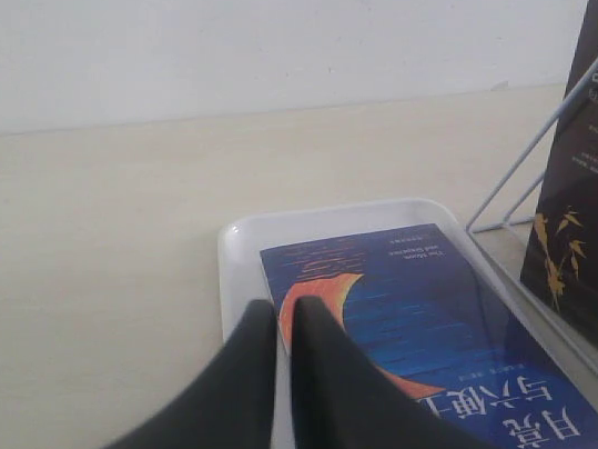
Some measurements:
- Is point x=475, y=392 nearer to the camera than point x=350, y=1, or the other way round?
- Comparing point x=350, y=1 and point x=475, y=392, the smaller distance from the camera belongs to point x=475, y=392.
- Depth of point x=383, y=280 from the viewer? In cm, please.
- In camera coordinates, point x=383, y=280 has a depth of 40.3cm.
- From where this photo was taken, how far away is point x=150, y=368? In cm, please.
- Relative to the camera, point x=150, y=368 sits at a depth of 35.7cm.
- From this vantage point, how far off is point x=407, y=246? In cm, please.
- Point x=407, y=246 sits 43.7cm from the camera.
- Of point x=560, y=393 and point x=6, y=332, which lies nearer to the camera?
- Measured from the camera, the closer of point x=560, y=393 and point x=6, y=332 is point x=560, y=393.
